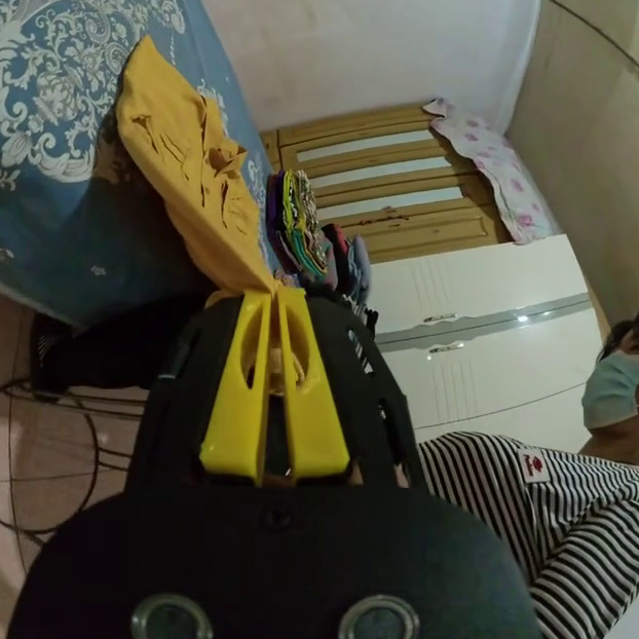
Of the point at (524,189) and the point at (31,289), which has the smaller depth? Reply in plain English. The point at (31,289) is the nearer one.
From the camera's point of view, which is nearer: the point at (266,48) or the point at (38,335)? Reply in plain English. That's the point at (38,335).
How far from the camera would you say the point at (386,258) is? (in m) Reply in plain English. It's about 2.43 metres away.
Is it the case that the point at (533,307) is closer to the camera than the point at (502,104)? Yes.
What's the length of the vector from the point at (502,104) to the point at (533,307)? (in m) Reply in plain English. I get 2.96 metres.
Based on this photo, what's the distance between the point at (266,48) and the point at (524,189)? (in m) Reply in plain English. About 2.91 metres apart.
